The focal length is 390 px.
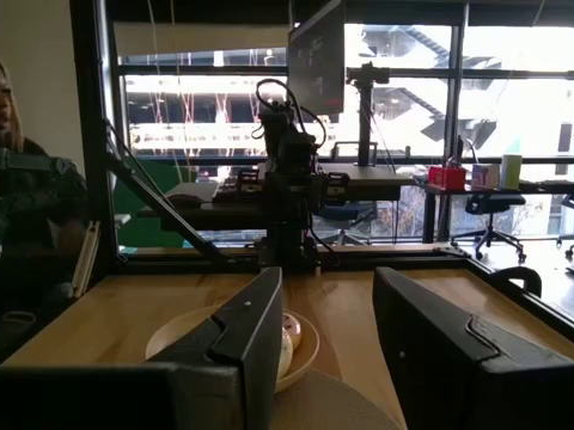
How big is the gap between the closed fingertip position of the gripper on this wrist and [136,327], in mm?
510

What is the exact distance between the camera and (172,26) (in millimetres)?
3286

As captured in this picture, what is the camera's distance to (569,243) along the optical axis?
11.577ft

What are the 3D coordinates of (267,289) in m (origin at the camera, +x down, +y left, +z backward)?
(0.017, 0.004, -0.089)

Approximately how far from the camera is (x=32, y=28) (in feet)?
9.36

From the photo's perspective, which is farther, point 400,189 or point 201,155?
point 201,155

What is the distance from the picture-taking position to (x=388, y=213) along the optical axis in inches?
132.51

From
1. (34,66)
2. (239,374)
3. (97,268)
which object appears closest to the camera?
(239,374)

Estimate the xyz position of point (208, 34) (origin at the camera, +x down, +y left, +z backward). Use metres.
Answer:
(-1.575, 0.680, -3.374)

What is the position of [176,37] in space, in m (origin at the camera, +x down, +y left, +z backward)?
(-1.538, 0.957, -3.366)

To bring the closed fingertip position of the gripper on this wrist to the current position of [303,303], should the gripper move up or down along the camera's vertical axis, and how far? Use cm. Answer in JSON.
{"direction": "down", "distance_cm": 12.5}

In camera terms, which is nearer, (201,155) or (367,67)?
(367,67)

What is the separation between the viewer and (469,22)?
11.061 ft

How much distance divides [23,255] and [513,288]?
94.5 cm

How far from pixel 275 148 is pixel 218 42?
3.11 metres

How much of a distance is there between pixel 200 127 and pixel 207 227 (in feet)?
8.74

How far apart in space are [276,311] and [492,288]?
0.71m

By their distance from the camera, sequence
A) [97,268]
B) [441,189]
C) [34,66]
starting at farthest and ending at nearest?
1. [34,66]
2. [441,189]
3. [97,268]

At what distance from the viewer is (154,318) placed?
1.889 feet

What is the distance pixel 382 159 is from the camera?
11.770 ft

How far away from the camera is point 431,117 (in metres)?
3.54

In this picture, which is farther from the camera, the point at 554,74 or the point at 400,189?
the point at 554,74

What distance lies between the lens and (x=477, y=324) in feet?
0.23

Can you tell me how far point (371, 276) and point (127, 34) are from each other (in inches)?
135.14

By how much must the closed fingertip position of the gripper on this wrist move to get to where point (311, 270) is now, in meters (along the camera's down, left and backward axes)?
(0.092, -0.036, -0.665)

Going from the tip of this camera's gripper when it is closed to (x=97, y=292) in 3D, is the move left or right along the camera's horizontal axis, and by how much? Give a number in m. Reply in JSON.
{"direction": "left", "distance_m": 0.341}

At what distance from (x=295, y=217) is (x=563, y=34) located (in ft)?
13.08
